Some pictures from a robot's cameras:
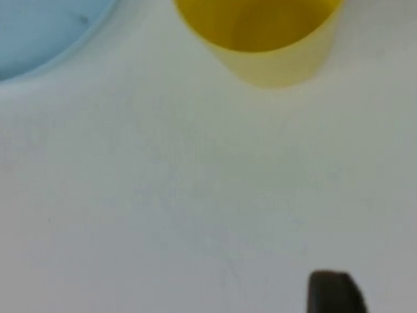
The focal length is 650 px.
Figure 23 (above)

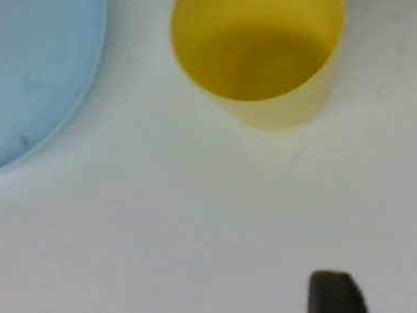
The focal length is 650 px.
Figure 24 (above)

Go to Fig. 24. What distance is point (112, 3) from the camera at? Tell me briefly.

Estimated at 0.395 m.

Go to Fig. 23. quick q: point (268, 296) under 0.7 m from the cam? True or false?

True.

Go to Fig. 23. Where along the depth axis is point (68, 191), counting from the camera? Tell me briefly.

Point (68, 191) sits about 0.364 m away.

